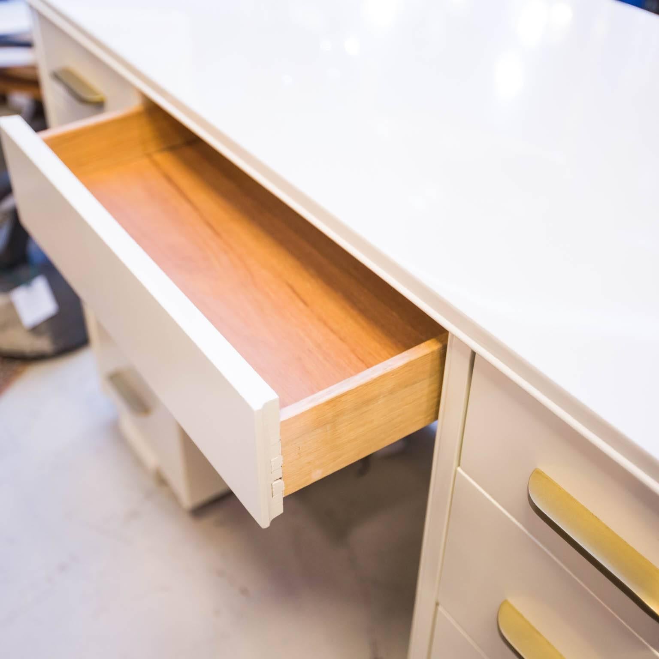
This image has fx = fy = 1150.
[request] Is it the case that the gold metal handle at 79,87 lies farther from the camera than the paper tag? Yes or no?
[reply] no
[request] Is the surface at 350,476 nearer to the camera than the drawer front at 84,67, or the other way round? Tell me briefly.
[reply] Closer: the drawer front at 84,67
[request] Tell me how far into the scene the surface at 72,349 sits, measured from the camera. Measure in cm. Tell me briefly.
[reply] Depth: 242 centimeters.
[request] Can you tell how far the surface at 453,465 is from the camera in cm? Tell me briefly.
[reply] The camera is 139 centimeters from the surface at 453,465.
